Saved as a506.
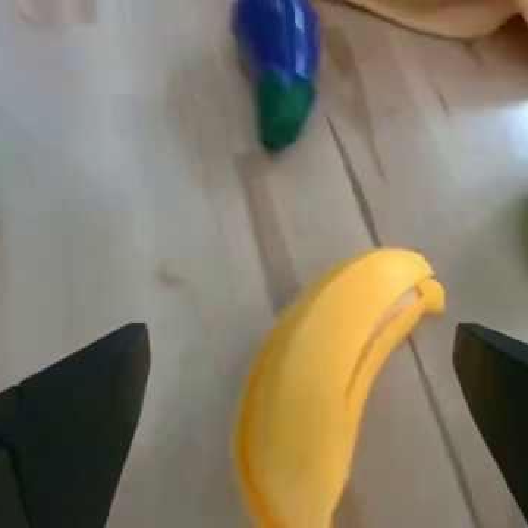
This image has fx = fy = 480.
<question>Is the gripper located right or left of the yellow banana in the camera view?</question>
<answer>left</answer>
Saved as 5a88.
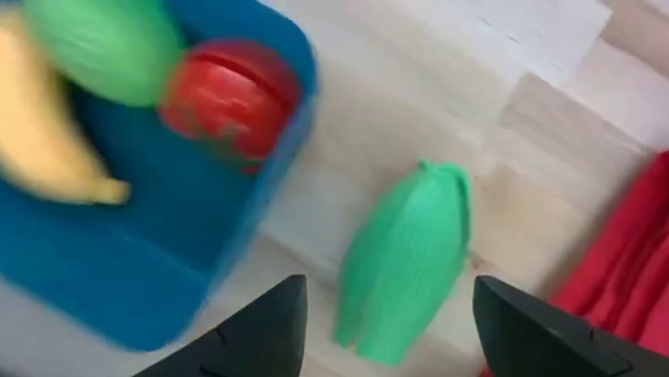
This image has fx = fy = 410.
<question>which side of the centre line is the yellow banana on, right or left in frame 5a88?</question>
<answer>left</answer>
